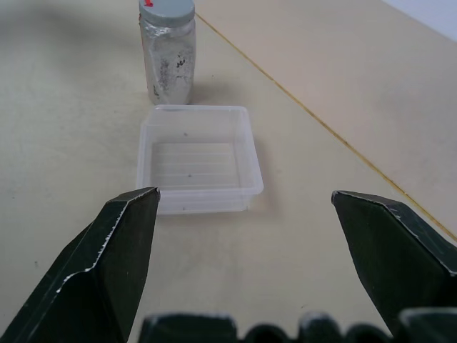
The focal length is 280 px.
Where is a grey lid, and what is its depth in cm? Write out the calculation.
Pixel: (168, 13)
Edges: (140, 13), (194, 13)
Span in the image = 194 - 140 = 54 px
Real span: about 4.9 cm
Depth = focal length * real span / span in the image = 280 * 4.9 / 54 = 25.4 cm
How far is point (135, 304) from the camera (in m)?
0.08
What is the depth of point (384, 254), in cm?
7.3
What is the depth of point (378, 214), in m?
0.08
